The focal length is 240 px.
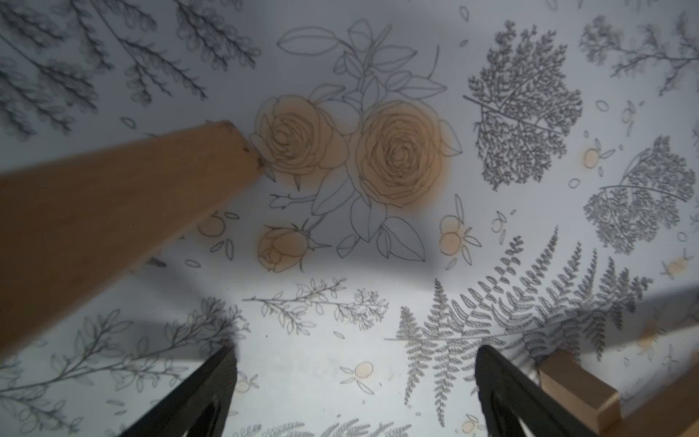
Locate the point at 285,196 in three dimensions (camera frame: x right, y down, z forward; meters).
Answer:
(-0.025, -0.007, 0.092)

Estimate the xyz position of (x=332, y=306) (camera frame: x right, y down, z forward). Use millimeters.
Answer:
(-9, 35, 104)

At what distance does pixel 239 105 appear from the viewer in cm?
8.4

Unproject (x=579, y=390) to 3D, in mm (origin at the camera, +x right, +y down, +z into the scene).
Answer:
(110, 79, 120)

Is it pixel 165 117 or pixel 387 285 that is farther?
pixel 387 285

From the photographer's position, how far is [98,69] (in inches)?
2.91

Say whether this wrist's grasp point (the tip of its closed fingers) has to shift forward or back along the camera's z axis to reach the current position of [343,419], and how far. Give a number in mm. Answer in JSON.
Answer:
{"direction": "forward", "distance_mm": 20}

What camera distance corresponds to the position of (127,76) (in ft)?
0.249

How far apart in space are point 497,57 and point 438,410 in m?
0.157

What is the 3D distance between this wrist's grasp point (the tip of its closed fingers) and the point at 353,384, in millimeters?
28

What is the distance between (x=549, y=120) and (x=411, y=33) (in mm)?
73

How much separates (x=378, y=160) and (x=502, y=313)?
0.319ft

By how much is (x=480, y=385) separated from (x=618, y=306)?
11.9cm

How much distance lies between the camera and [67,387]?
8.8 cm

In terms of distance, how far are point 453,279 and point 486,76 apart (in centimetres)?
8.3

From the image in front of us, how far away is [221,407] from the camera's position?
0.091m

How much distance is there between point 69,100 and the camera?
7.4 cm

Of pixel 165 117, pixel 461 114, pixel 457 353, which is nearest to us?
pixel 165 117

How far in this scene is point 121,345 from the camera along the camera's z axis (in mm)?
89

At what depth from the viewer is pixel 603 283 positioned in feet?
0.446

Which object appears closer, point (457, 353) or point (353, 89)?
point (353, 89)

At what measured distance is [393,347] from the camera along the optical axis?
0.114 metres

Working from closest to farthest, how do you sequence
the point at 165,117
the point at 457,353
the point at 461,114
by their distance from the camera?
1. the point at 165,117
2. the point at 461,114
3. the point at 457,353

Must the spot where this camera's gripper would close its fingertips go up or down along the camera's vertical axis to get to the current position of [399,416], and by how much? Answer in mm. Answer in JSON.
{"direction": "down", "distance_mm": 43}

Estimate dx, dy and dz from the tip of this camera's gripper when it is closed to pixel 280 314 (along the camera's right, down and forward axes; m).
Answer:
(-0.030, -0.013, 0.004)

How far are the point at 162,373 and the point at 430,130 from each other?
0.137m
